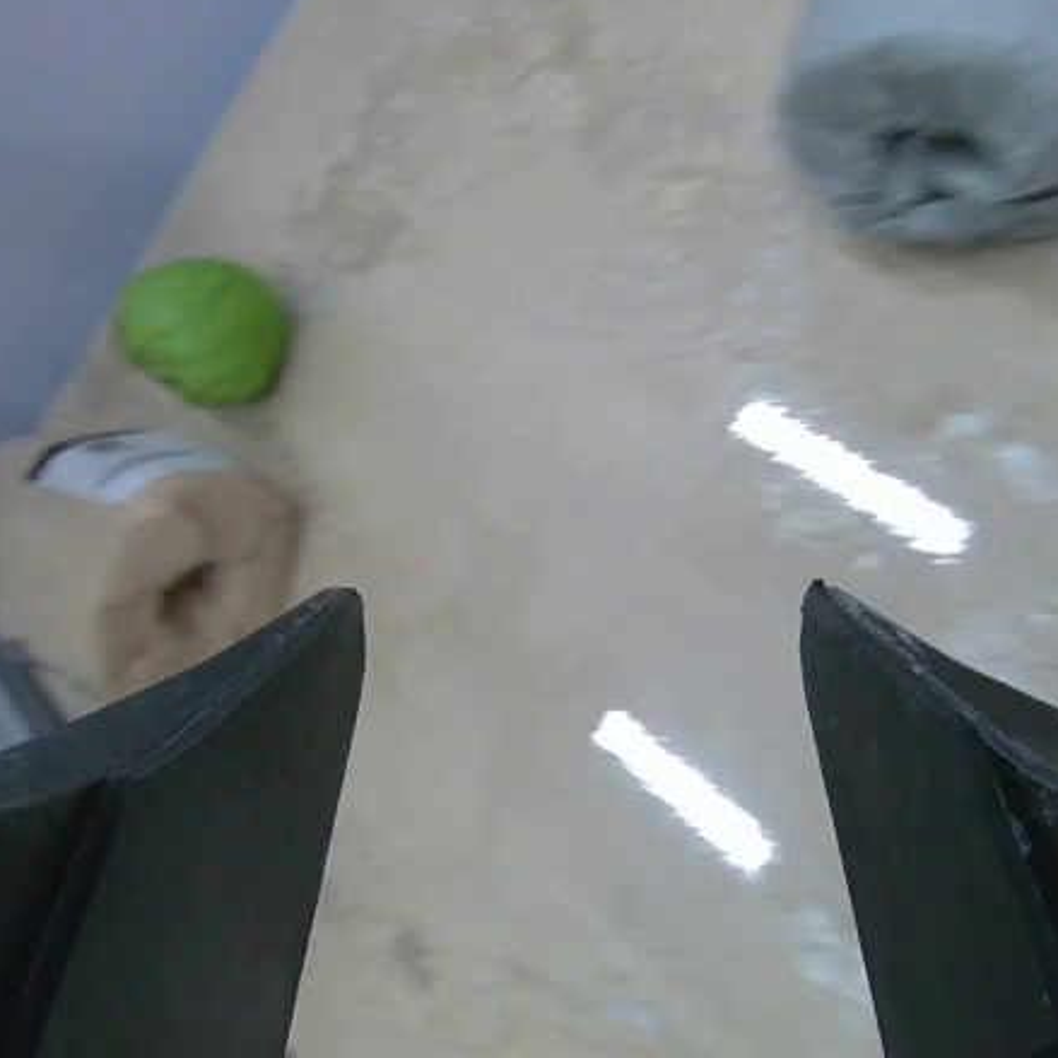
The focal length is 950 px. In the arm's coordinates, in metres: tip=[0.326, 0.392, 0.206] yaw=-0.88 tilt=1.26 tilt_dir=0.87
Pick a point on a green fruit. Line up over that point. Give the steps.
Green fruit: pixel (201, 324)
Where the gripper would land: (881, 718)
Gap right in the image ≈ -0.267 m
Gap up in the image ≈ 0.181 m
Image right, in the arm's axes = (cos(yaw), sin(yaw)) = (cos(-0.88), sin(-0.88)) = (0.637, -0.771)
Image up, in the arm's axes = (-sin(yaw), cos(yaw)) = (0.771, 0.637)
Move = gap right × image right + gap up × image up = -0.267 × (0.637, -0.771) + 0.181 × (0.771, 0.637) = (-0.031, 0.321) m
New position = tip + move = (0.326, 0.392) + (-0.031, 0.321) = (0.295, 0.713) m
Distance to move = √((-0.031)² + 0.321²) = 0.322 m
Lined up before moving (within 0.02 m)? 0.322 ≥ 0.02, so no
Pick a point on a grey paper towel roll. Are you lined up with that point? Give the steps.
Grey paper towel roll: pixel (972, 80)
Where the gripper would land: (881, 718)
Gap right in the image ≈ 0.063 m
Gap up in the image ≈ 0.149 m
Image right, in the arm's axes = (cos(yaw), sin(yaw)) = (cos(-0.88), sin(-0.88)) = (0.637, -0.771)
Image up, in the arm's axes = (-sin(yaw), cos(yaw)) = (0.771, 0.637)
Move = gap right × image right + gap up × image up = 0.063 × (0.637, -0.771) + 0.149 × (0.771, 0.637) = (0.155, 0.046) m
New position = tip + move = (0.326, 0.392) + (0.155, 0.046) = (0.481, 0.438) m
Distance to move = √(0.155² + 0.046²) = 0.162 m
Lined up (within 0.02 m)? 0.162 ≥ 0.02, so no
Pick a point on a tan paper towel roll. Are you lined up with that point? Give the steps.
Tan paper towel roll: pixel (121, 553)
Where the gripper would land: (881, 718)
Gap right in the image ≈ -0.256 m
Gap up in the image ≈ 0.066 m
Image right, in the arm's axes = (cos(yaw), sin(yaw)) = (cos(-0.88), sin(-0.88)) = (0.637, -0.771)
Image up, in the arm's axes = (-sin(yaw), cos(yaw)) = (0.771, 0.637)
Move = gap right × image right + gap up × image up = -0.256 × (0.637, -0.771) + 0.066 × (0.771, 0.637) = (-0.112, 0.239) m
New position = tip + move = (0.326, 0.392) + (-0.112, 0.239) = (0.214, 0.631) m
Distance to move = √((-0.112)² + 0.239²) = 0.264 m
Lined up (within 0.02 m)? 0.264 ≥ 0.02, so no
